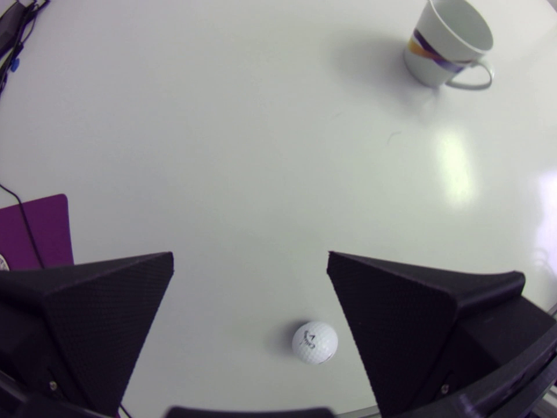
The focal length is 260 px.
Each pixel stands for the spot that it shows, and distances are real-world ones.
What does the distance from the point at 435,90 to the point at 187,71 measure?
296mm

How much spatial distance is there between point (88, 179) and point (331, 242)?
0.288m

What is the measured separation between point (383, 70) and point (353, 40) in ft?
0.166

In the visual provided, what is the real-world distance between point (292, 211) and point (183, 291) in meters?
0.138

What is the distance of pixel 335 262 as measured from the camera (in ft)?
0.366

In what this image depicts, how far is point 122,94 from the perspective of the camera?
25.9 centimetres

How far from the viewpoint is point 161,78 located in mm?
259

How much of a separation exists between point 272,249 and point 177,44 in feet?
0.874

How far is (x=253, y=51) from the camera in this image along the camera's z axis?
258 millimetres

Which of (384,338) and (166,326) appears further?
(166,326)

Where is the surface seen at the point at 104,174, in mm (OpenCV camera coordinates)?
(-202, -38, 257)

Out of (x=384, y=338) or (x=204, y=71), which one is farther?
(x=204, y=71)

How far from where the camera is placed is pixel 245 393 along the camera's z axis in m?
0.247

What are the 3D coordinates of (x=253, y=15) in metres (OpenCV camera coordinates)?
(-0.024, -0.235, 0.259)

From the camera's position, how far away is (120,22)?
0.863 ft

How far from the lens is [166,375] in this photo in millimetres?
249

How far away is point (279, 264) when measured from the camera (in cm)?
25.1

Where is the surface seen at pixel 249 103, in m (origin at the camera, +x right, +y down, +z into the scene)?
(-0.028, -0.108, 0.256)

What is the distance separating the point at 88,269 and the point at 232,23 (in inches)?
12.37

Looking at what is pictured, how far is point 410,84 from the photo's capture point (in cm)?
25.4

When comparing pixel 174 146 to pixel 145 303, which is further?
pixel 174 146
